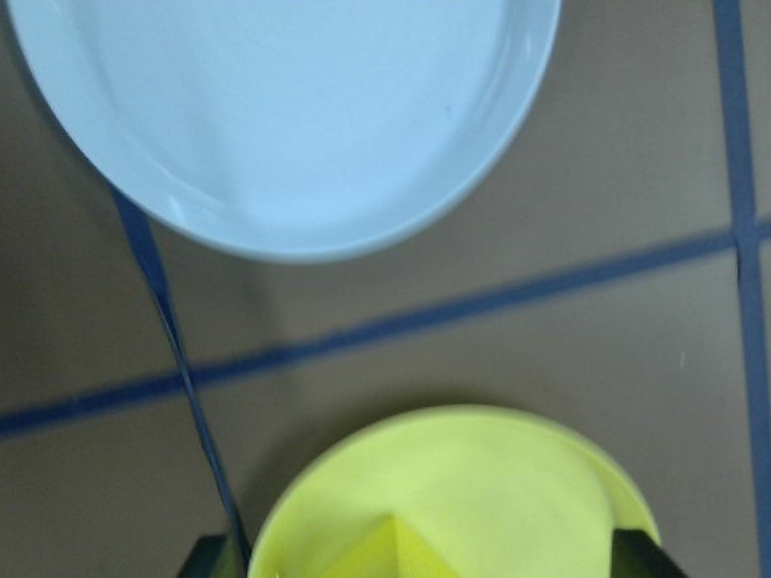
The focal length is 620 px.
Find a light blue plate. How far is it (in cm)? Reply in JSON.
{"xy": [290, 108], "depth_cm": 23.5}
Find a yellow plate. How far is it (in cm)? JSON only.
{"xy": [476, 455], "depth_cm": 27.3}
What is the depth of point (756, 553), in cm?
29.6
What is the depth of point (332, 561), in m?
0.28
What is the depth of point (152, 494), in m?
0.28
